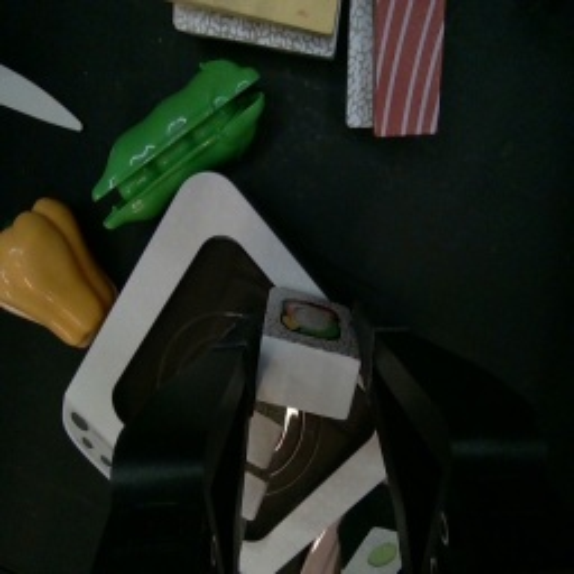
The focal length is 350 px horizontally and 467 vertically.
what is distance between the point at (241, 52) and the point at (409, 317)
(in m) 0.130
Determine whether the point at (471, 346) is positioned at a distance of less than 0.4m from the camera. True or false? True.
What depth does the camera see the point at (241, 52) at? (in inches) 6.5
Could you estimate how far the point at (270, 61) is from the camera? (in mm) 165
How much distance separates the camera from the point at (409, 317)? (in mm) 187
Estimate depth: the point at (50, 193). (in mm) 195
